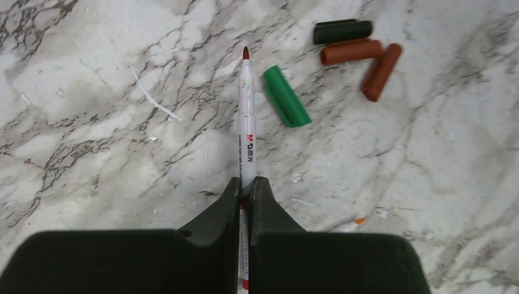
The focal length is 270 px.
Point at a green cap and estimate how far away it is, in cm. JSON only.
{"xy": [283, 98], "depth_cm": 16.3}
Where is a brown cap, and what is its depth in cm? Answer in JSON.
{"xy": [382, 65], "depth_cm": 17.8}
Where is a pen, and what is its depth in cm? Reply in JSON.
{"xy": [245, 79], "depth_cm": 13.6}
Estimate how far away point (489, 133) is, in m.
0.21
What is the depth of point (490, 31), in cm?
20.8
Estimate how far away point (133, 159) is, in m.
0.15
